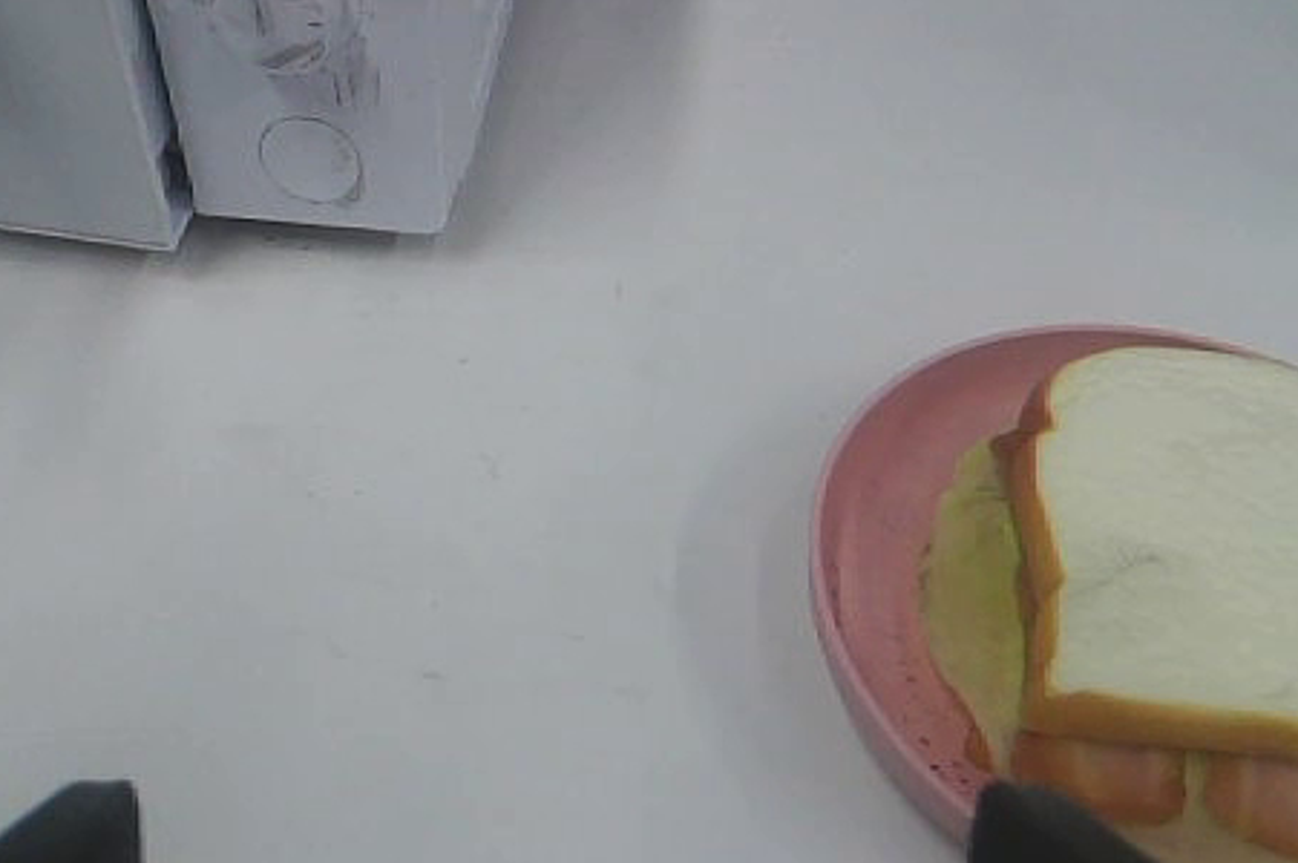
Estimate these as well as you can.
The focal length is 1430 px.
Input: Does the right side of the frame lie nearer to the pink plate seen at [896, 453] than the left side does?
Output: Yes
Input: Of two statements, 'the round button seen at [309, 156] is left of the centre' and 'the round button seen at [309, 156] is right of the centre', which is true, the first or the second?
Output: The first
Input: Swinging the camera right or left: which one points it more at the pink plate seen at [896, 453]?
Output: Right
Input: If the microwave seen at [64, 56] were shoved to the right across the picture, would it head toward the edge or the middle?
Output: The middle
